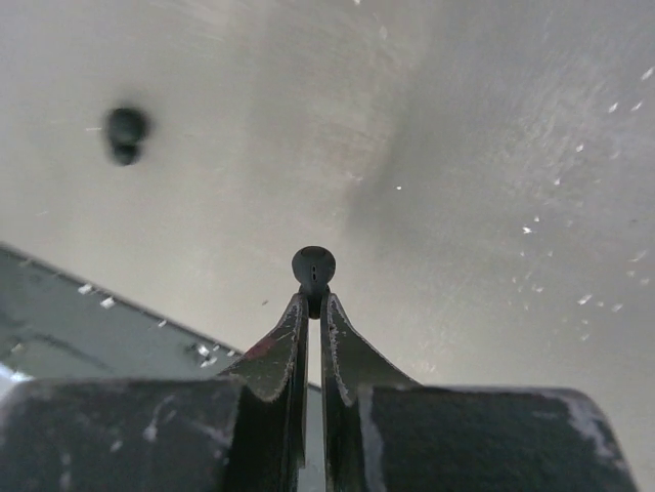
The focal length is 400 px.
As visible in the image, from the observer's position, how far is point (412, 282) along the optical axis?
0.189 meters

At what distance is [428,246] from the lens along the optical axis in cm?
17.9

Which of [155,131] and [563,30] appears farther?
[155,131]

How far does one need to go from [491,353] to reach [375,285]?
2.60 inches

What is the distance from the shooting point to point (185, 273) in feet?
0.736

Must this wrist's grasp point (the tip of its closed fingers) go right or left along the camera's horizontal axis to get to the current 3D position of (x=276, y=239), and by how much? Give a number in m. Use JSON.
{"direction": "left", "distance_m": 0.021}

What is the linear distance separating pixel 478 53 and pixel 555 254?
0.282ft

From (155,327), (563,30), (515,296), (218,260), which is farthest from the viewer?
(155,327)

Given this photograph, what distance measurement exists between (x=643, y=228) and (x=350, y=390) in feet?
0.483

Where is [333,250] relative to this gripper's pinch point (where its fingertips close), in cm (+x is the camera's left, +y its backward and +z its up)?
(-0.6, -4.4, 2.0)

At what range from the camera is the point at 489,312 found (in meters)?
0.185

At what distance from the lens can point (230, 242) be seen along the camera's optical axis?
0.679 ft

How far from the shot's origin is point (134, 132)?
181 mm

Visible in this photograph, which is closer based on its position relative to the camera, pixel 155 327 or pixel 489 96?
pixel 489 96

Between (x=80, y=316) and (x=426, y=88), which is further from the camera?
(x=80, y=316)

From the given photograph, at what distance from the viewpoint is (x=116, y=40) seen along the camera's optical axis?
0.574 ft

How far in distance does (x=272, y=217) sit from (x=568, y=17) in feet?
0.451

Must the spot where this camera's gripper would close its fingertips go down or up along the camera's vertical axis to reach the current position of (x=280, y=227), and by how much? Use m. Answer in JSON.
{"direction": "up", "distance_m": 0.031}

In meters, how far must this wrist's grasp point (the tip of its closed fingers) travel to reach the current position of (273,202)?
0.063

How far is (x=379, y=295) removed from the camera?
7.77 inches

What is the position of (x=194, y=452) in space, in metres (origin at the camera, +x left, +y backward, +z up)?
(0.010, -0.030, -0.016)

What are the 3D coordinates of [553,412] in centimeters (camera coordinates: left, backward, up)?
(-1.9, -3.3, -1.4)

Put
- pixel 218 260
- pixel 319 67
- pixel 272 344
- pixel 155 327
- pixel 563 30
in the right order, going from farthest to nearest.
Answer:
pixel 155 327 > pixel 218 260 > pixel 319 67 > pixel 563 30 > pixel 272 344

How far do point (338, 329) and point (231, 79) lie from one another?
121mm

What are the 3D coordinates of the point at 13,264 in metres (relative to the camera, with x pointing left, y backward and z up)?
(0.206, -0.260, -0.010)

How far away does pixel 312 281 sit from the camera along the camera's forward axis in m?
0.142

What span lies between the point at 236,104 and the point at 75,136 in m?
0.095
